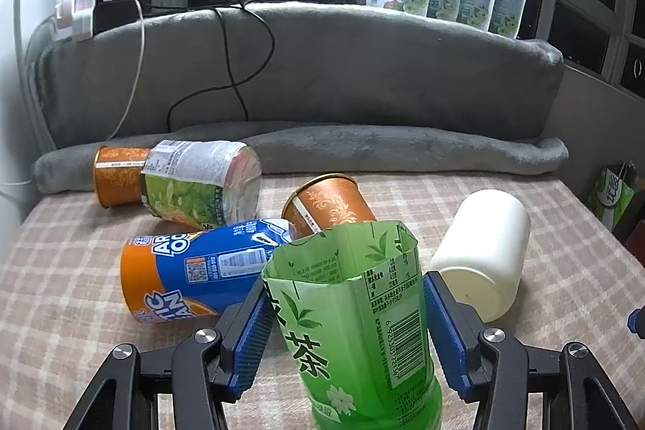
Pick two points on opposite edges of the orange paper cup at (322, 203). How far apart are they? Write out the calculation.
Actual span ~ 6.4 cm
Endpoints: (281, 213), (361, 194)
Span in pixels = sqrt((361 - 281)**2 + (213 - 194)**2) = 82 px
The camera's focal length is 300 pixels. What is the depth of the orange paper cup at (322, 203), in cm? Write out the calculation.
Distance from the camera = focal length * actual span / span in pixels = 300 * 6.4 / 82 = 23.4 cm
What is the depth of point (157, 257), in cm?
15.8
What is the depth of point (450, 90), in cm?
37.5
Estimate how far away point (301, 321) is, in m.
0.09
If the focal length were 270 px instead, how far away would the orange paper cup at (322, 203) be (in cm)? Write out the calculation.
Distance from the camera = focal length * actual span / span in pixels = 270 * 6.4 / 82 = 21.1 cm
